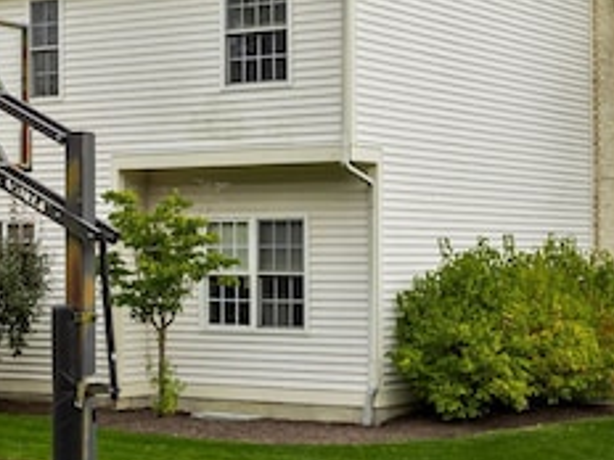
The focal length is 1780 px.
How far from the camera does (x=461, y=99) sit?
23.1 m

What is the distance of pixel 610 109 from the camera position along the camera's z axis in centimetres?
2775

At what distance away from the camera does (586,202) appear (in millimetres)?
27100

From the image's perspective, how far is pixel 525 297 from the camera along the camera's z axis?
21.6 m

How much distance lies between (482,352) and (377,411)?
1413 mm

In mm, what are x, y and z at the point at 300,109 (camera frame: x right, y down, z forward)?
(-75, -1395, 20707)

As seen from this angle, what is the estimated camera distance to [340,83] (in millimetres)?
20423

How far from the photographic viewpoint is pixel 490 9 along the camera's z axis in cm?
2403

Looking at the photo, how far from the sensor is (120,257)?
21.5m

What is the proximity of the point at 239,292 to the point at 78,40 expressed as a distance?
3847mm

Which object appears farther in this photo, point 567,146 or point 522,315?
point 567,146

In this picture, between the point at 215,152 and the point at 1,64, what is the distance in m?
7.45

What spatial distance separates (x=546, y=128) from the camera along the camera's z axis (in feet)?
84.3

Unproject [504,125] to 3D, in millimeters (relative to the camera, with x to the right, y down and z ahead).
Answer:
(2647, -1420, 24434)

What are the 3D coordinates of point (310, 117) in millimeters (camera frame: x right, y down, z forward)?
(47, -1296, 20616)

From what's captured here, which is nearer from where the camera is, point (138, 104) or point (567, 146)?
point (138, 104)

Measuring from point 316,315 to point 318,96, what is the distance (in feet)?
8.48

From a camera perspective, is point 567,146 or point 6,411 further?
point 567,146

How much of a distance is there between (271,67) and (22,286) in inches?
157

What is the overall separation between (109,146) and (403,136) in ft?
12.0

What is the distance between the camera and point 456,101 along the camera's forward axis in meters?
23.0
